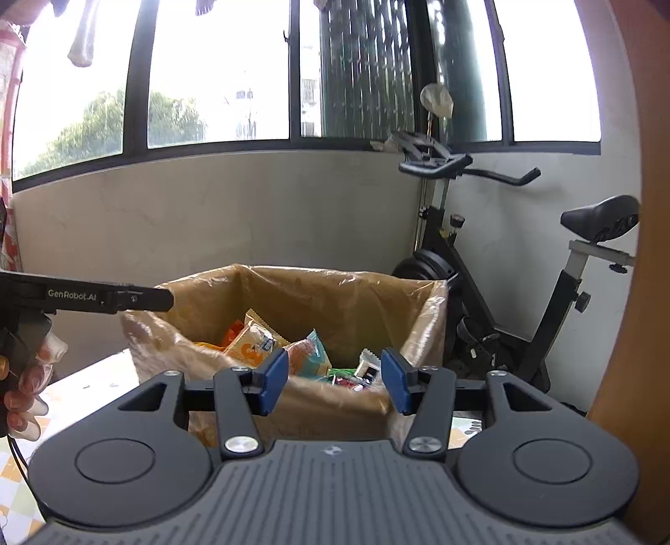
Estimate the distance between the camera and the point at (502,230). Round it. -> Close to 112 centimetres.
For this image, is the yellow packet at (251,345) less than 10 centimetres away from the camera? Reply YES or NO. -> NO.
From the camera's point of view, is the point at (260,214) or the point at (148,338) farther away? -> The farther one is the point at (260,214).
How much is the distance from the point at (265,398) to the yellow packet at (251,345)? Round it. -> They're about 23 centimetres apart.
